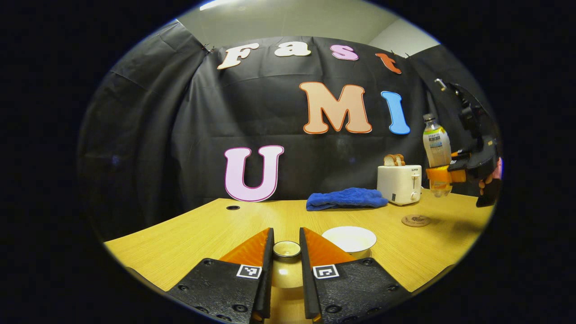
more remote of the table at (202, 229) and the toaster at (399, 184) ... the toaster
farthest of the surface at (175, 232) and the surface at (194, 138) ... the surface at (194, 138)
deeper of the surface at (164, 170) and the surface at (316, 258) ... the surface at (164, 170)
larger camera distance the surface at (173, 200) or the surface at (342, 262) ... the surface at (173, 200)
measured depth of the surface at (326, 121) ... 65.2 cm
